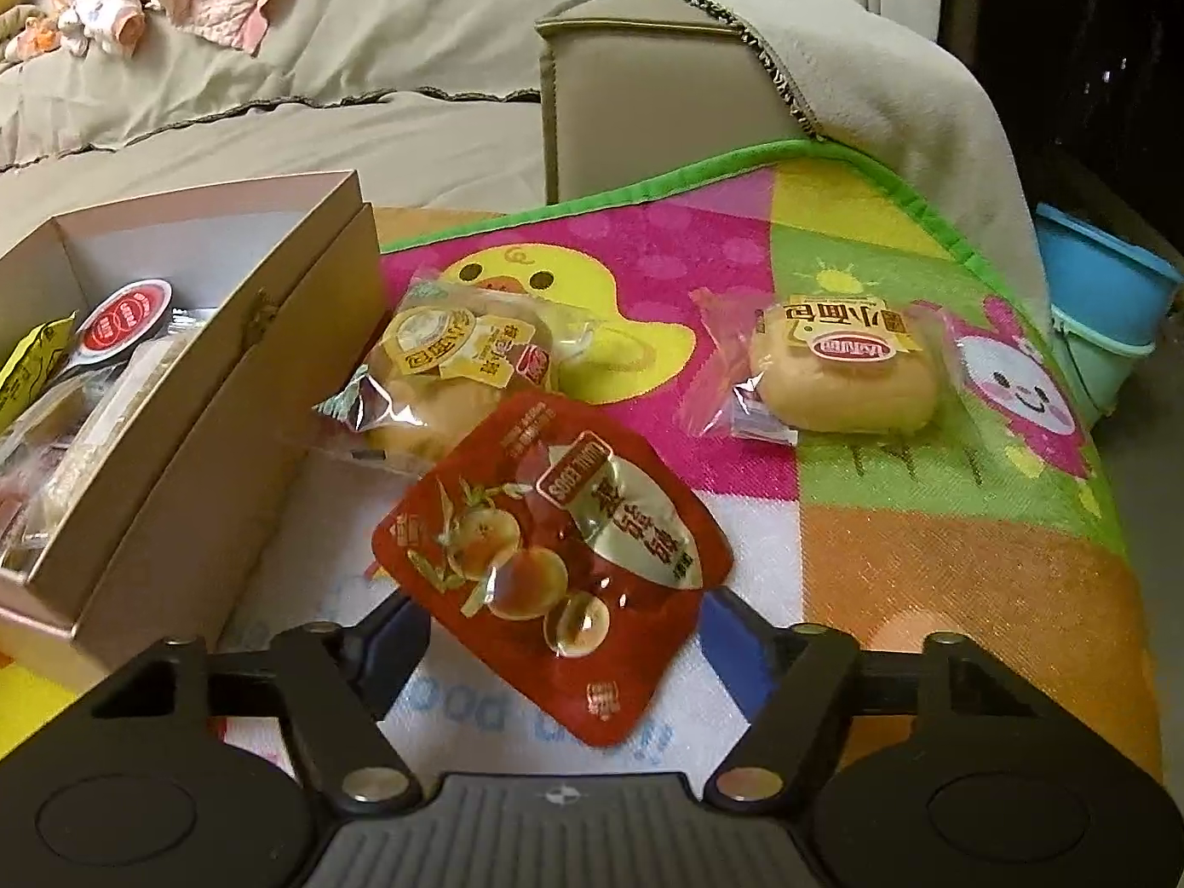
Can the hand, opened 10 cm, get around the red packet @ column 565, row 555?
Yes.
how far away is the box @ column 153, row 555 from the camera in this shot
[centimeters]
13.0
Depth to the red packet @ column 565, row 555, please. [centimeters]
15.7
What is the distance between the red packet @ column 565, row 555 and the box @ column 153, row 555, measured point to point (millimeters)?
103
